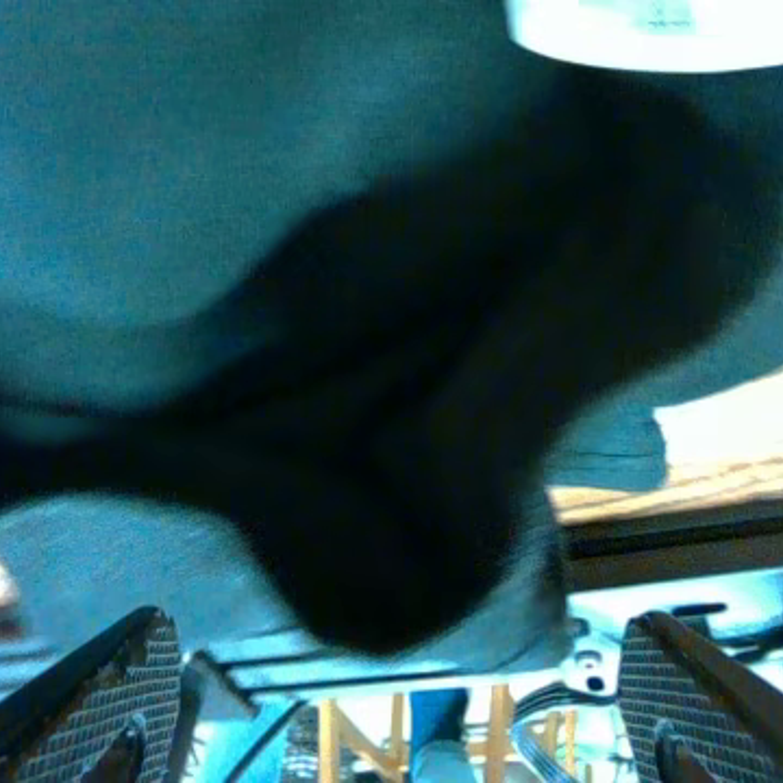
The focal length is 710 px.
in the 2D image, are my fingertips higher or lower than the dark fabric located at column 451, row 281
Lower.
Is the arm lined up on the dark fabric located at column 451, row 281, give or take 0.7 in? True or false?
False.
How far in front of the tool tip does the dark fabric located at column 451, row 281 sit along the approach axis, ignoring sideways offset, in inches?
3.3
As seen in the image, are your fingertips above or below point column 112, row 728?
Above.
